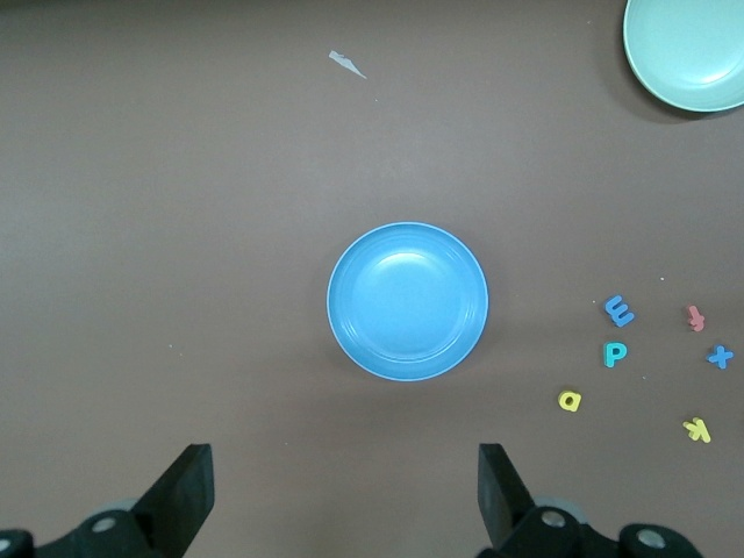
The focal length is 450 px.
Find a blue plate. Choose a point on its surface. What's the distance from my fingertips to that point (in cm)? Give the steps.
Where the fingertips would meet: at (347, 454), depth ≈ 16.4 cm
Blue plate: at (408, 301), depth ≈ 57.2 cm
Ahead = object depth - fingertip depth = 57.2 - 16.4 = 40.8 cm
Right of the fingertips ≈ 5.2 cm
Down from the fingertips ≈ -4.0 cm
Straight-line distance = √(ahead² + right² + down²) = √(40.8² + 5.2² + (-4.0)²) = 41.3 cm
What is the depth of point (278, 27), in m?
0.555
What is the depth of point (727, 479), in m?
0.581
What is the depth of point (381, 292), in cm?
57.1
